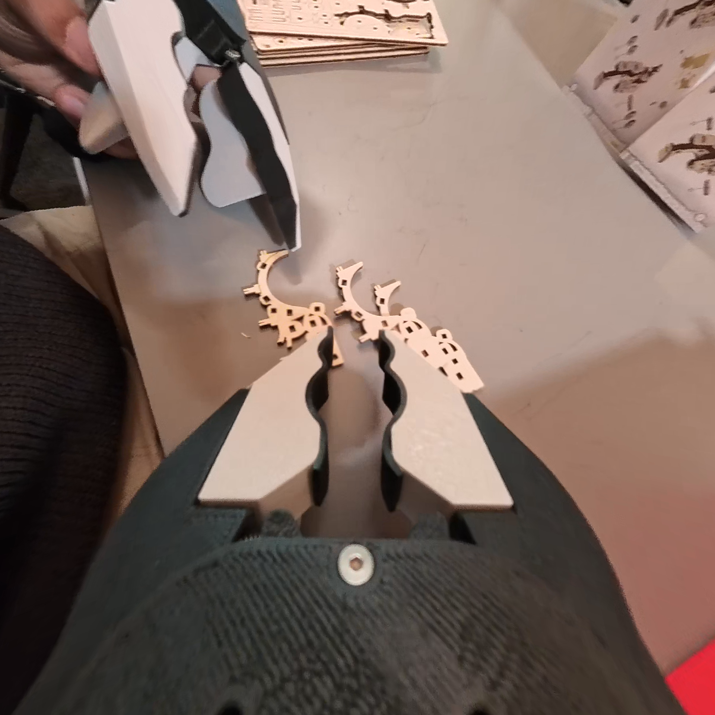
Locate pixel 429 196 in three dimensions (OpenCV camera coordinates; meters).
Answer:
(0.052, -0.116, 0.217)

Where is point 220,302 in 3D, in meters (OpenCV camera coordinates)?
(-0.078, -0.031, 0.171)

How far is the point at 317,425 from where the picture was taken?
81 mm

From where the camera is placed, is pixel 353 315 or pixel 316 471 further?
pixel 353 315

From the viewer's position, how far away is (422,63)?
268mm

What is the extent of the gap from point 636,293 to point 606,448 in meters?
0.117

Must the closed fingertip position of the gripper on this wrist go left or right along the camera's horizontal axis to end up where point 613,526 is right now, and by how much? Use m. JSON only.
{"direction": "right", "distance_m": 0.131}

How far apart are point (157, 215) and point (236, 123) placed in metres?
0.073

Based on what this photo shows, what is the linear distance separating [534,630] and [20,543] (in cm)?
22.9

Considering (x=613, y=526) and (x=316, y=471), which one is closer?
(x=316, y=471)

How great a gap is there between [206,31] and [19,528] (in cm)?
26.7

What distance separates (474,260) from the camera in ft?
0.663

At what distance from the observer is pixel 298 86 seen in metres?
0.239

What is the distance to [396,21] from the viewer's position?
266mm

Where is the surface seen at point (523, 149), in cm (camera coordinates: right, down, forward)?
(13.5, -17.0, 24.5)

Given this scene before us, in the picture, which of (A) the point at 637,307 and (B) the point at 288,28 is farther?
(B) the point at 288,28

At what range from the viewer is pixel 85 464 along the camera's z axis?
0.579 ft

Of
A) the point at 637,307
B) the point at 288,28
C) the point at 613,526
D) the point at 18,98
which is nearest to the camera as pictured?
the point at 613,526

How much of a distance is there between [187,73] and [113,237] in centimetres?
9.8

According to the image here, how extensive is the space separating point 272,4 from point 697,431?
1.426 feet

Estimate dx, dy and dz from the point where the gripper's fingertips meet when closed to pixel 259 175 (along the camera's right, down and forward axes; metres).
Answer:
(-0.057, -0.090, 0.020)

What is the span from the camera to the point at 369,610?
0.147ft

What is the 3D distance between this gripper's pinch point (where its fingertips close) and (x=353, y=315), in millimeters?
21

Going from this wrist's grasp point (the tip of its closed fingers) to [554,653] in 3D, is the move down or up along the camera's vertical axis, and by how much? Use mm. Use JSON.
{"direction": "down", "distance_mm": 55}

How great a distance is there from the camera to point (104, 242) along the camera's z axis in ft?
0.573

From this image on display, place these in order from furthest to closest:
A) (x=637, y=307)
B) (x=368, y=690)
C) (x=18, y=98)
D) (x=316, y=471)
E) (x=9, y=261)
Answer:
(x=18, y=98) > (x=637, y=307) > (x=9, y=261) > (x=316, y=471) > (x=368, y=690)

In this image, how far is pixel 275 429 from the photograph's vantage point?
0.080 meters
